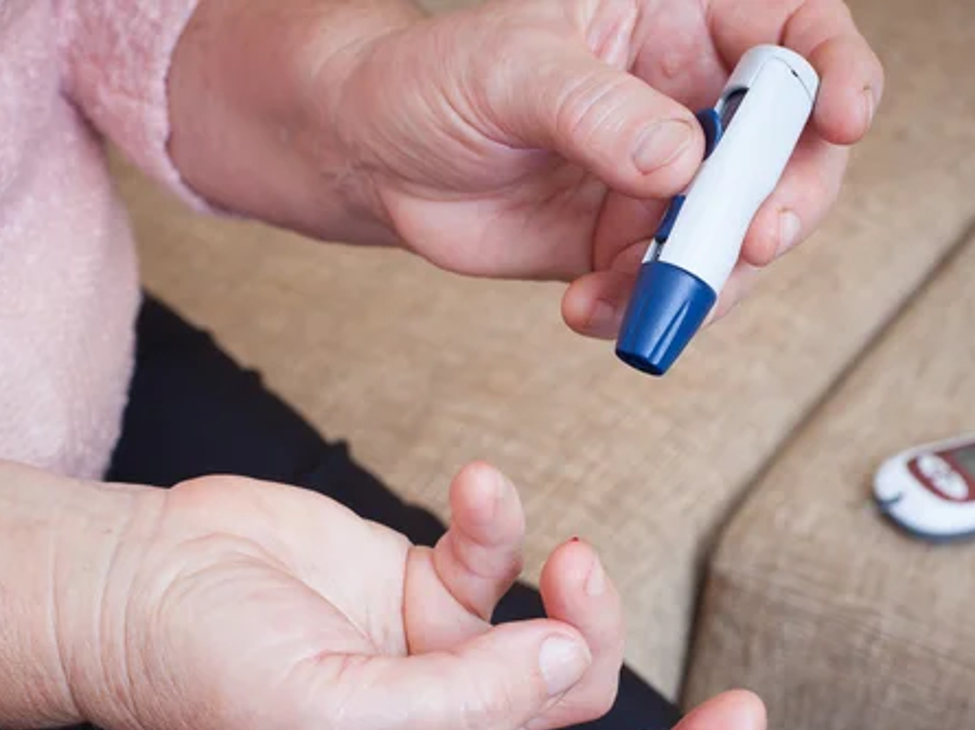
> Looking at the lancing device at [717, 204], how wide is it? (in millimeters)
18 millimeters.
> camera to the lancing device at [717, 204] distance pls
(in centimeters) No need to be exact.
57 centimeters.
